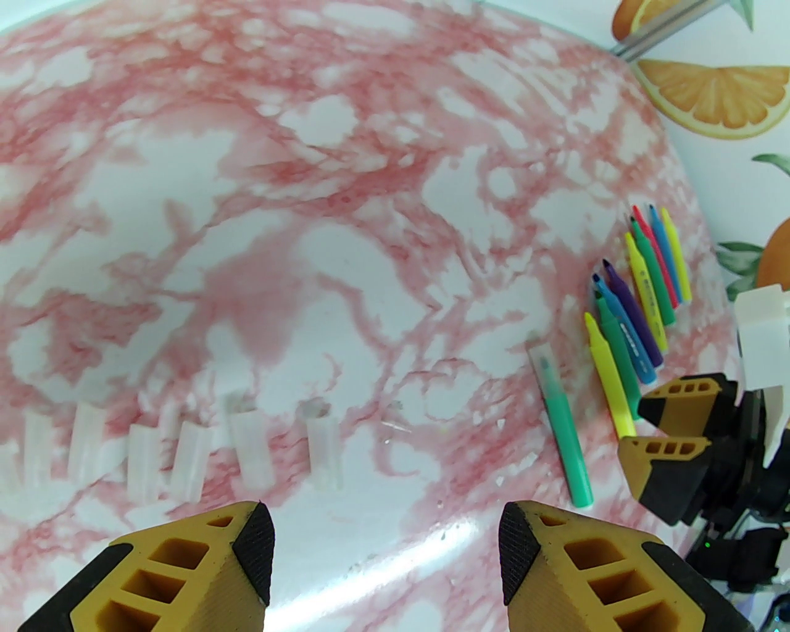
(1) If this image loads line by line from the bottom up, which of the yellow marker seen at [640, 273] or the teal-green plastic marker seen at [560, 418] appears on screen first?
Solution: The teal-green plastic marker.
(2) Which side of the teal-green plastic marker seen at [560, 418] is its far side from the gripper, left or right, as the camera sees it?
Solution: Right.
